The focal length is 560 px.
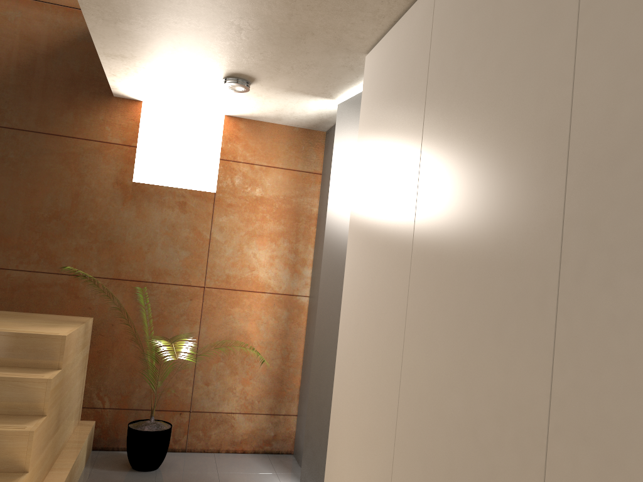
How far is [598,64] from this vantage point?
1172mm

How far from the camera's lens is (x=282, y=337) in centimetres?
428

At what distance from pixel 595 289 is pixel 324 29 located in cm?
192

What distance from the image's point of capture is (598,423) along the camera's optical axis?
1.06 m

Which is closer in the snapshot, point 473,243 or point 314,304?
point 473,243

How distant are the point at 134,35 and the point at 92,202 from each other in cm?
150

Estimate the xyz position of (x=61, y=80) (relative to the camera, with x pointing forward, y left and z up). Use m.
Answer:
(3.96, 1.84, 1.14)

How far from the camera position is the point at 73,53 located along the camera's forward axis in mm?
3983

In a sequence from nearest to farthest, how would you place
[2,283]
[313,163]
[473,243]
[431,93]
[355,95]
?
[473,243], [431,93], [355,95], [2,283], [313,163]

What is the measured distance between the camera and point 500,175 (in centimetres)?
149

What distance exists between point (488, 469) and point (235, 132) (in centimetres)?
337

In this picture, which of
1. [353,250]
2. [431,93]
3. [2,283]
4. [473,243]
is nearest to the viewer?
[473,243]

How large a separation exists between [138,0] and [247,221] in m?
2.00

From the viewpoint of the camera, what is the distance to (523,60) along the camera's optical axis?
56.9 inches

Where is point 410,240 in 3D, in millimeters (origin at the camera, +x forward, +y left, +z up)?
(2013, -323, 1)

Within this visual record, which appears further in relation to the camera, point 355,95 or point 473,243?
point 355,95

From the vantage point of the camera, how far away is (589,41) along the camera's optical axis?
3.95 ft

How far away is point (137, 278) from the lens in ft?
13.2

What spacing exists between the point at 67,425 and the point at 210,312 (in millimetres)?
1211

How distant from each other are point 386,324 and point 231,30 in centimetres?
162

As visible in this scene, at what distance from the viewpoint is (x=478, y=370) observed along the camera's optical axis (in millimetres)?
1482

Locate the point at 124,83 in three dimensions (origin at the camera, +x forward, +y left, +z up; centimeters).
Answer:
(372, 132, 105)

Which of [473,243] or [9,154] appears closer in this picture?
[473,243]
